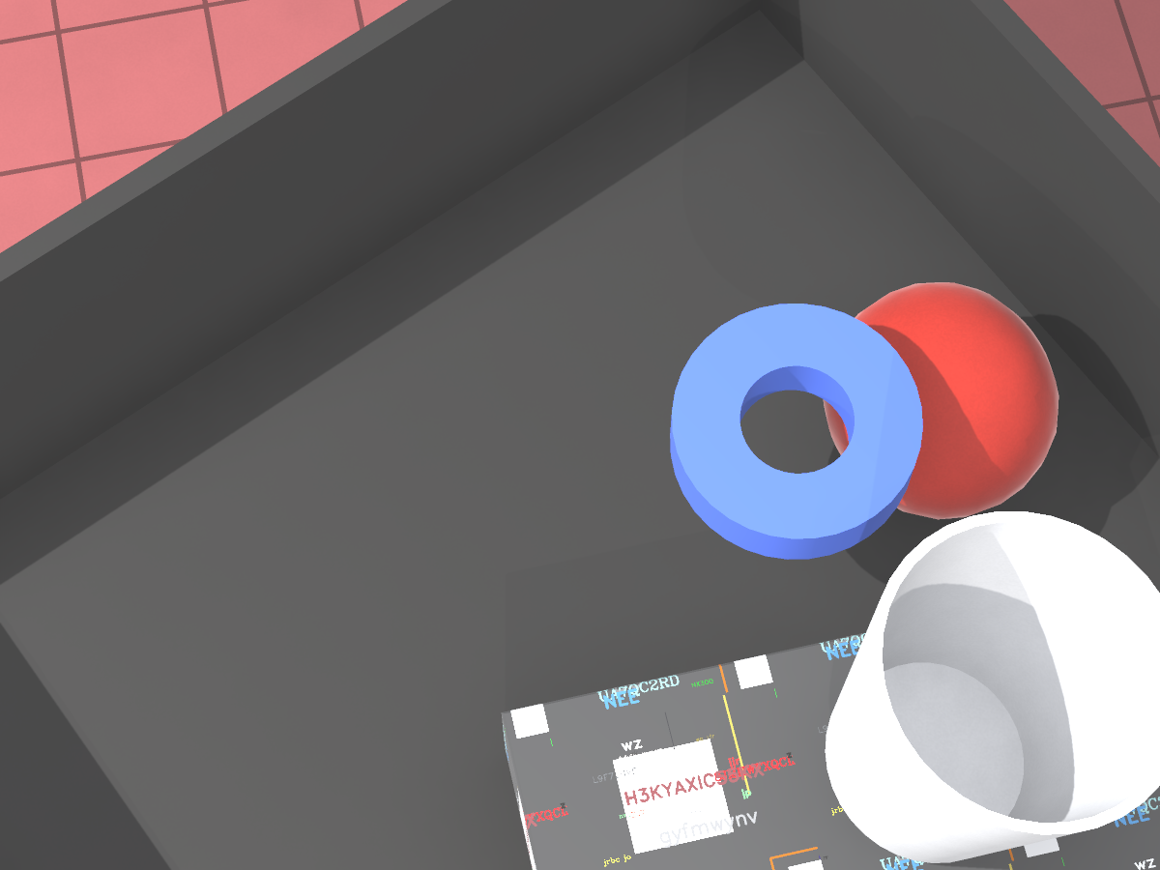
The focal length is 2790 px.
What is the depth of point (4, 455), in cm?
83.9
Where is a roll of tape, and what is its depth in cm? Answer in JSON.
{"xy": [825, 370], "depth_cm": 78.3}
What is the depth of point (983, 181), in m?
0.856
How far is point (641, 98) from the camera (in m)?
0.915
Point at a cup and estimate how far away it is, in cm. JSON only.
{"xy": [1000, 692], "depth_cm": 78.4}
